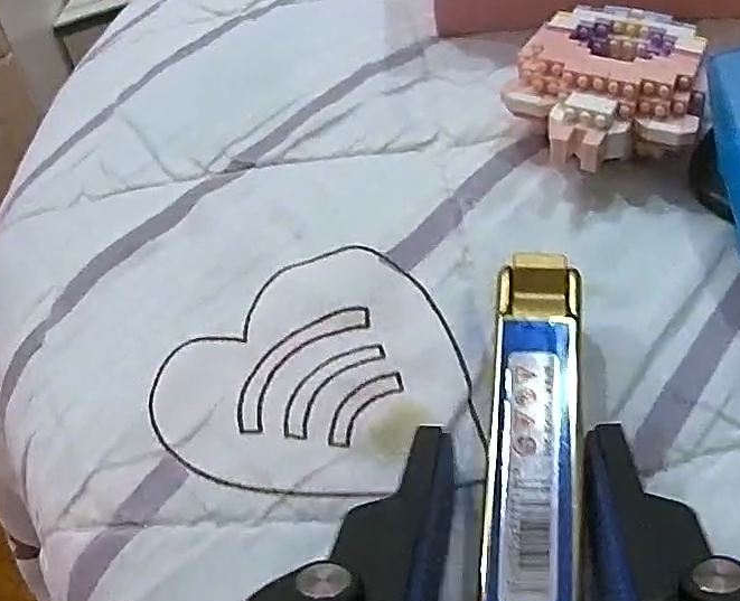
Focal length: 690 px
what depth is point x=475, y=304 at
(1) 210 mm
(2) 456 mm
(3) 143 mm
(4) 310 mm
3
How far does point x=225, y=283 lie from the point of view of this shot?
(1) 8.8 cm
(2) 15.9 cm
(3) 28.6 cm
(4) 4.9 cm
2
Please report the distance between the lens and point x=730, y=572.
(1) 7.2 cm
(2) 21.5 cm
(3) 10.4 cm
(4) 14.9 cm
1
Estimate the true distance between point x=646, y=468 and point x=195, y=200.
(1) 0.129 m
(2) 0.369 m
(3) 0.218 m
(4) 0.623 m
1
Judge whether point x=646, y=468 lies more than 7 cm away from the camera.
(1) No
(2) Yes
2
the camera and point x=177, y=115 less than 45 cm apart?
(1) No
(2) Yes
2
